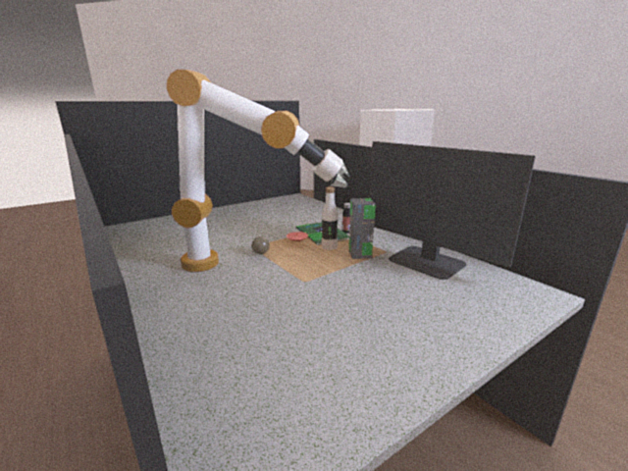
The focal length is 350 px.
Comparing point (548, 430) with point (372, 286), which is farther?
point (548, 430)

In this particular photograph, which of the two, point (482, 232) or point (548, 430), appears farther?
point (548, 430)

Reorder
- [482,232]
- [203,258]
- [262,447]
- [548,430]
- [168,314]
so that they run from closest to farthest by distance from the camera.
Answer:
1. [262,447]
2. [168,314]
3. [482,232]
4. [203,258]
5. [548,430]

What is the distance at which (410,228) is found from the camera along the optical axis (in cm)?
120.2

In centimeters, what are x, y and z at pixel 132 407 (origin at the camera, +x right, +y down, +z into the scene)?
(-14.2, 13.5, 27.1)

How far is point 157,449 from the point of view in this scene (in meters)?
0.295

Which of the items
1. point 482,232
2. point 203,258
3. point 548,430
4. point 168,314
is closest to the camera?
point 168,314

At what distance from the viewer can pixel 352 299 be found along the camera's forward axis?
3.194ft

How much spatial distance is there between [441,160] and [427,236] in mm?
257

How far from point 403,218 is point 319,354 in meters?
0.632

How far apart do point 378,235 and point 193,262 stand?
2.406 feet

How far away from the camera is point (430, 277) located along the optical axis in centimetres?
109.6

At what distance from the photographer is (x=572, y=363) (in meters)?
1.143

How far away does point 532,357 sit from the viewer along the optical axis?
125.1 cm

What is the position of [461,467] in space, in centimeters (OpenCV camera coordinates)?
(51.1, 80.3, 119.5)

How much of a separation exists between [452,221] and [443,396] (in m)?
0.588

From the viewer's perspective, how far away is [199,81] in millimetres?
941

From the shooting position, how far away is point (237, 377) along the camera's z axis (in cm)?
70.1

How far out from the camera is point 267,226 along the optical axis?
1.556 meters

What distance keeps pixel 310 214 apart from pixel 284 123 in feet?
2.697

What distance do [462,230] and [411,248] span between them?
9.66 inches

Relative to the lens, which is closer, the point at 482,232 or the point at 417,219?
the point at 482,232

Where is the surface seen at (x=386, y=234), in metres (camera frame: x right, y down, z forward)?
(0.304, -0.006, 1.456)
